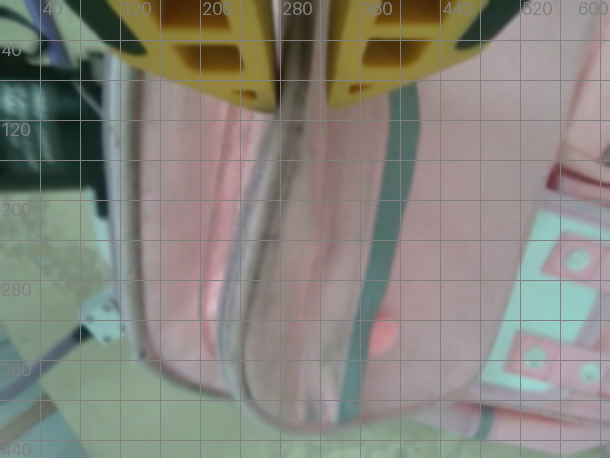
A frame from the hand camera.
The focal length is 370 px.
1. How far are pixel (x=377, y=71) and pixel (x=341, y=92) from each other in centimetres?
1.0 centimetres
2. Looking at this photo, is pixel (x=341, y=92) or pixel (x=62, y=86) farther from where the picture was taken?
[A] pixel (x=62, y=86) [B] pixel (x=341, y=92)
A
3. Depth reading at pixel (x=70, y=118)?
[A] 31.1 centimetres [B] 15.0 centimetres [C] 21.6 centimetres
B
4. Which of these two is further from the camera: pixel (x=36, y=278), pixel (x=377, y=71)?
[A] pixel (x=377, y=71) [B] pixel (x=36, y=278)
B
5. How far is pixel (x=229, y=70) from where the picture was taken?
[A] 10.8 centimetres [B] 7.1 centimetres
B
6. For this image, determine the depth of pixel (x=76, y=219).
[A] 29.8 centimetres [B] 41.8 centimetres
B
